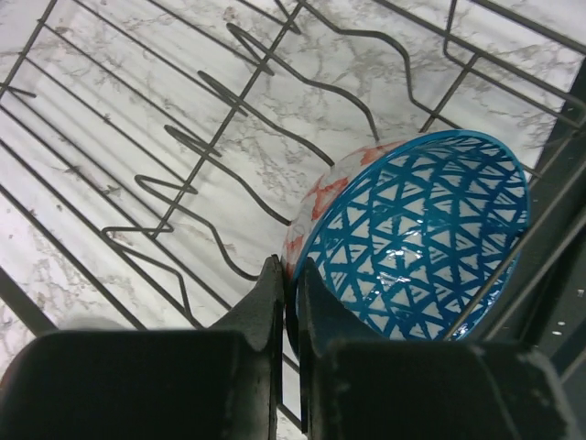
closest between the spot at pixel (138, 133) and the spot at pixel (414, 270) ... the spot at pixel (414, 270)
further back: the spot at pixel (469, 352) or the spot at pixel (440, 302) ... the spot at pixel (440, 302)
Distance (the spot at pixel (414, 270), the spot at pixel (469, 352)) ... 161 millimetres
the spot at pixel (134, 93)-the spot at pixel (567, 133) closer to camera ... the spot at pixel (567, 133)
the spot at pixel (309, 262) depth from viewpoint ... 134 millimetres
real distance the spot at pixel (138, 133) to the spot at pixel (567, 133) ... 288 millimetres
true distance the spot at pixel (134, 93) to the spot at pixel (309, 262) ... 233 millimetres
